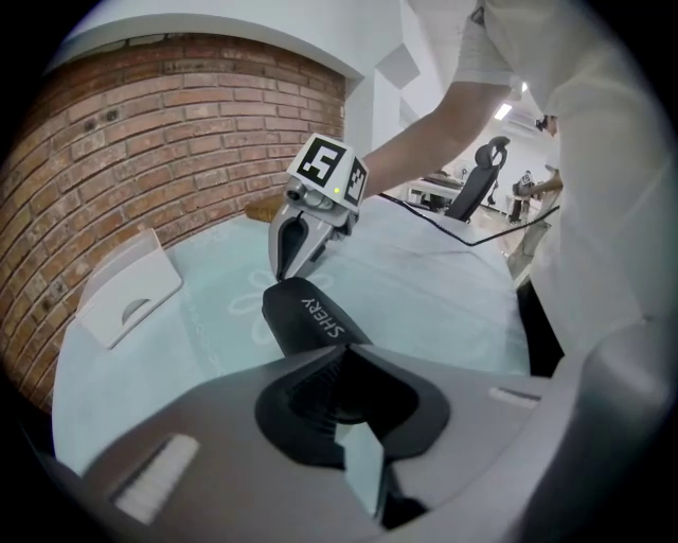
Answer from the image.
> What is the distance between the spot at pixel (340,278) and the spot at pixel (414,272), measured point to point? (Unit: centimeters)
Approx. 13.3 cm
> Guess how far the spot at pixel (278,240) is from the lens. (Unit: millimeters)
Approx. 216 mm
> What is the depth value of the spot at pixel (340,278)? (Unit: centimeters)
Approx. 25.5 cm
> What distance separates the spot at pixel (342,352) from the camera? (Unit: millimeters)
Approx. 100 mm
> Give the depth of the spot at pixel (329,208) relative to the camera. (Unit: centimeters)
Approx. 19.6 cm
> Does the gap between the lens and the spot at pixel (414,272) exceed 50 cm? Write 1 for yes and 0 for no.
0
